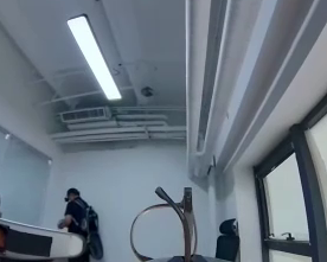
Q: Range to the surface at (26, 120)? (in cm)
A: 280.1 cm from the camera.
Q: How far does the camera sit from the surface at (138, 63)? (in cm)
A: I'd say 260.9 cm.
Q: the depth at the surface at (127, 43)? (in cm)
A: Close to 232.5 cm.
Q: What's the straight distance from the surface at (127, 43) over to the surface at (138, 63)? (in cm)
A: Close to 35.0 cm.
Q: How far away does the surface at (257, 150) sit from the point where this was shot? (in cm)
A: The depth is 150.5 cm.
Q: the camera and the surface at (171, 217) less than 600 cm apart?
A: Yes.
